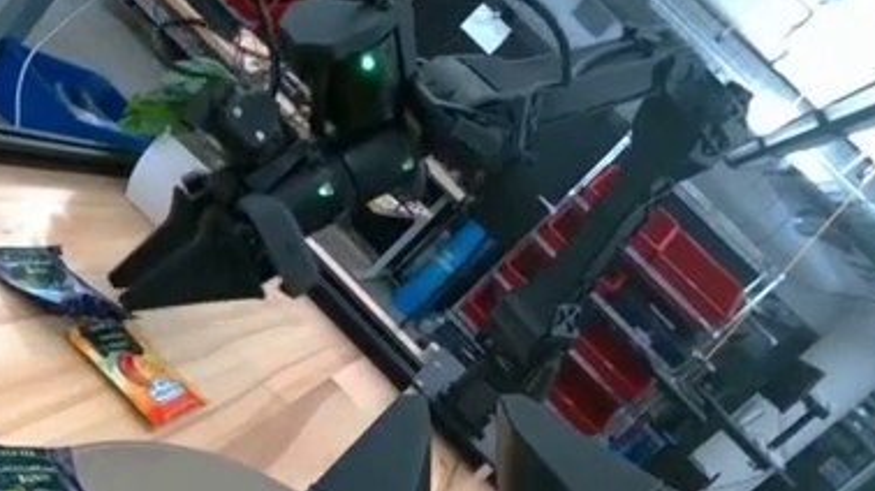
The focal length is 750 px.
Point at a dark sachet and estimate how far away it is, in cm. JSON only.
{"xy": [33, 269], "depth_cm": 43.4}
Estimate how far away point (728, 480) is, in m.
3.849
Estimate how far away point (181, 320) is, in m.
0.527
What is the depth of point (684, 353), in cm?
421.2
